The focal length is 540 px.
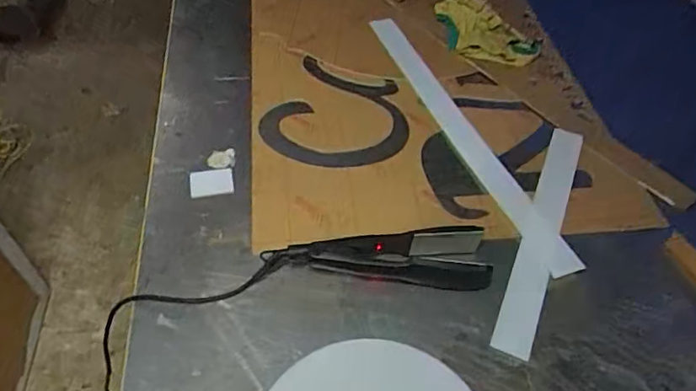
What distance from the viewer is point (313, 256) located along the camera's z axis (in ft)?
2.468

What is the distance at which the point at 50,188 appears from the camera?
1799 mm

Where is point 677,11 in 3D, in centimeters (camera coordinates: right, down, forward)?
(59.4, -33.2, 97.6)

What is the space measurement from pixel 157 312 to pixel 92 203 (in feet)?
3.974

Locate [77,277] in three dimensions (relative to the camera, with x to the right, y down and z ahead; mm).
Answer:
(-822, 249, 1645)

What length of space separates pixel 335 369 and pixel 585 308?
36.1cm

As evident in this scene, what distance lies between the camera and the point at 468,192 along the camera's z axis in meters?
0.874

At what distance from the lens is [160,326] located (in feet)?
2.309

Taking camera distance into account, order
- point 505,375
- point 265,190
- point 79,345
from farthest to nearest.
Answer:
point 79,345, point 265,190, point 505,375

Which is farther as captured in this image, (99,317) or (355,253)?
(99,317)

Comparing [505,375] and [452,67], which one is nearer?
[505,375]

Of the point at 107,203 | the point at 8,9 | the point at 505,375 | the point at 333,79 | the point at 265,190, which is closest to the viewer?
the point at 505,375

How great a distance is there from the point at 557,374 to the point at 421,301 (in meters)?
0.193

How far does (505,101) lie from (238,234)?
1.929 feet

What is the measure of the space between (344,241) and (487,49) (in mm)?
598

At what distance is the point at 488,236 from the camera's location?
0.838 m

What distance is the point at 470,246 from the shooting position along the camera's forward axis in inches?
30.19

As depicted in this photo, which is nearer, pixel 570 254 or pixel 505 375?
pixel 505 375

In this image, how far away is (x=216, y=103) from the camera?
100.0 centimetres

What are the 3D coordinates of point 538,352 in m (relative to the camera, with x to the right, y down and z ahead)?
(0.248, 0.204, 0.704)

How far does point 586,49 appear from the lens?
112.7 cm

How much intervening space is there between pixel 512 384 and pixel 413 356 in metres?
0.131

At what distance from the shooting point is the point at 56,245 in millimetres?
1702
